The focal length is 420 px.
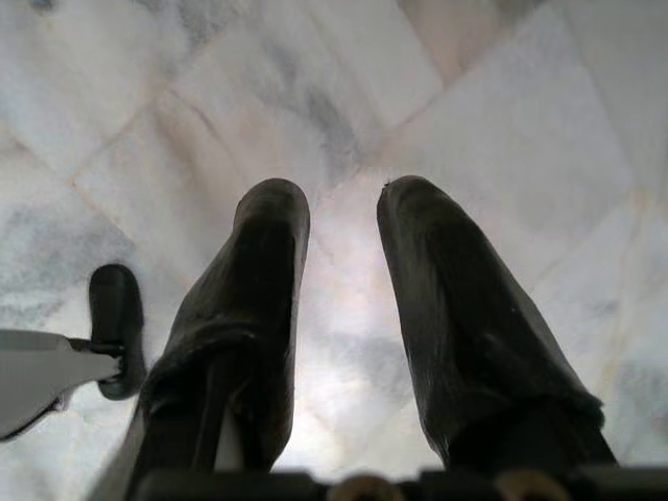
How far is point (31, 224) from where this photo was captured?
0.604m

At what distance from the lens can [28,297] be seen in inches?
23.94

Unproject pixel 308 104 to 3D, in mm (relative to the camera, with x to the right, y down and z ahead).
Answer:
(-39, -215, 642)

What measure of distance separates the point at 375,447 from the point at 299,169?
1.456 feet

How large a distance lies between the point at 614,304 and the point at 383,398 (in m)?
0.406

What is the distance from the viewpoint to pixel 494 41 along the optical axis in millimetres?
673

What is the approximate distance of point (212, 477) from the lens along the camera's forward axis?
0.062 m

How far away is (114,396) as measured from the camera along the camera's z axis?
60.4cm

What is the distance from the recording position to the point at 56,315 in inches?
24.10

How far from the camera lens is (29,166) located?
1.976 ft

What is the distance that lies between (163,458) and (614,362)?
79.8 centimetres

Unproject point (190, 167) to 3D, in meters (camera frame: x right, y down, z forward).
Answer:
(-0.209, -0.115, 0.618)

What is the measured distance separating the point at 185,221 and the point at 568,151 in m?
0.606

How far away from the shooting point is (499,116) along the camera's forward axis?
2.189 ft

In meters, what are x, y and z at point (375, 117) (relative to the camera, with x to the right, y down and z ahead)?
(0.063, -0.198, 0.649)

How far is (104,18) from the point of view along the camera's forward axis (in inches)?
24.68

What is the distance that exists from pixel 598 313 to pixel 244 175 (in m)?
0.603

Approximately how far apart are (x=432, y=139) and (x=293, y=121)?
215mm
